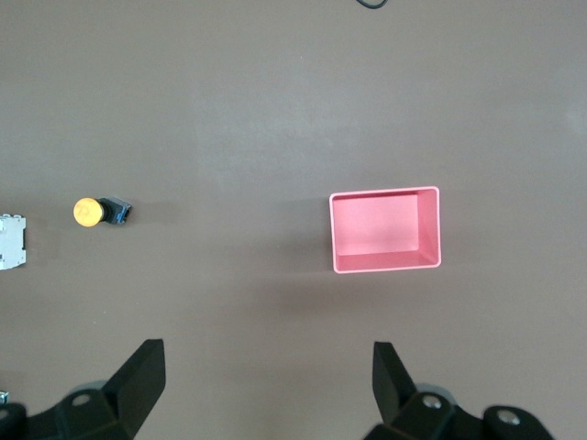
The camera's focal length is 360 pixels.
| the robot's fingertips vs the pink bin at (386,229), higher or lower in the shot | Lower |
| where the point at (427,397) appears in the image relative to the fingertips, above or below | Below |
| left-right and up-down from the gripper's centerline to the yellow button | Left 26.6 centimeters / up 3.7 centimeters |
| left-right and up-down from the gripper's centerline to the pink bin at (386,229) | Right 15.2 centimeters / up 0.3 centimeters |
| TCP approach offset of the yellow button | 32.1 centimeters |
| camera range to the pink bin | 54.0 centimeters |
